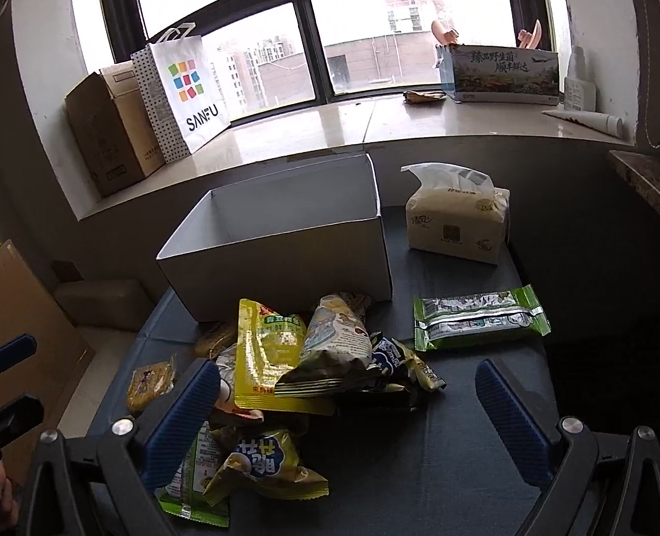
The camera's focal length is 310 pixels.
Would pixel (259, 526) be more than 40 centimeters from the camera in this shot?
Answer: no
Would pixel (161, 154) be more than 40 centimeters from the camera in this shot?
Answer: yes
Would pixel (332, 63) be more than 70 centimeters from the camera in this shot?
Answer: yes
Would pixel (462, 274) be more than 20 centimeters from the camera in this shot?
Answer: yes
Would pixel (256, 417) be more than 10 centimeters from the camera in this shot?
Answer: yes
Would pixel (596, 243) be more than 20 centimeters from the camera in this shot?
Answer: yes
